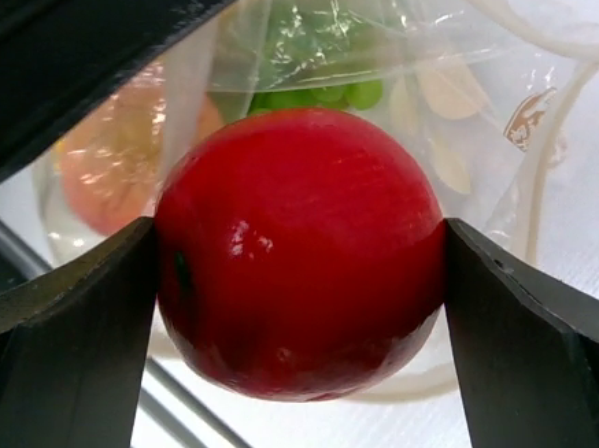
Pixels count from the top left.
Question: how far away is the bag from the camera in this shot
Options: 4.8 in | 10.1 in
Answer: 10.1 in

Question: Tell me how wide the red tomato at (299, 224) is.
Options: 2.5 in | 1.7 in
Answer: 2.5 in

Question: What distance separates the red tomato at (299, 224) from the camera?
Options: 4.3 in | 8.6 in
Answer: 4.3 in

